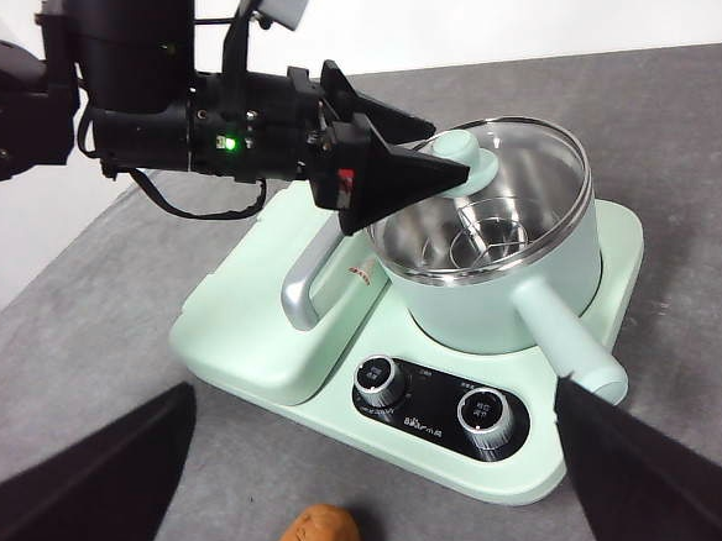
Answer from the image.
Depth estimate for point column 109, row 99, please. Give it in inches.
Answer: 10.9 inches
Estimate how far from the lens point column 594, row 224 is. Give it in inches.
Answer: 14.3 inches
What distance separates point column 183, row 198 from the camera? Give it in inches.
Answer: 34.1 inches
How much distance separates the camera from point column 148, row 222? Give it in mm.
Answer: 854 millimetres
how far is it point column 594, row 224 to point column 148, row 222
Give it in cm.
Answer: 68.3 centimetres
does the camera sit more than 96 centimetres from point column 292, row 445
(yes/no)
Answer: no
